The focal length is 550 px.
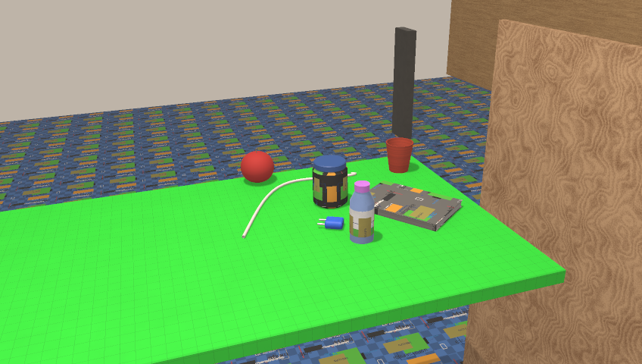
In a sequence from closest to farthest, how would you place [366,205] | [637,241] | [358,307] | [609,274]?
[358,307], [366,205], [637,241], [609,274]

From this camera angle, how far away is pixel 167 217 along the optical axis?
121.4cm

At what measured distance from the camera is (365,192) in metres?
1.05

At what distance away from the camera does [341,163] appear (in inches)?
47.55

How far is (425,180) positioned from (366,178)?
0.14 meters

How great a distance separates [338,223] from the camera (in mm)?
1137

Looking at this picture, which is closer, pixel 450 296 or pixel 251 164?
pixel 450 296

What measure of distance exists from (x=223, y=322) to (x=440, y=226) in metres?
0.51

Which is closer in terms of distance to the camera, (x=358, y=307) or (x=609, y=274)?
(x=358, y=307)

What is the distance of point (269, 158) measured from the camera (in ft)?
4.45

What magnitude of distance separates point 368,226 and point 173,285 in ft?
1.24

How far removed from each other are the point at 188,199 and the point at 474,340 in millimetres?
1111

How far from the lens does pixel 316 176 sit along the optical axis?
3.983 ft

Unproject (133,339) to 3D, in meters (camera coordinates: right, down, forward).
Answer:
(-0.286, 0.239, 0.842)

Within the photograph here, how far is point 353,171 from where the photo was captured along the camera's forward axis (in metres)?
1.43

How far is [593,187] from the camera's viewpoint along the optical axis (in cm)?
124.3

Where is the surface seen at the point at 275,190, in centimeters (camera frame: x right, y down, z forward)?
(-11.0, 2.1, 132.4)
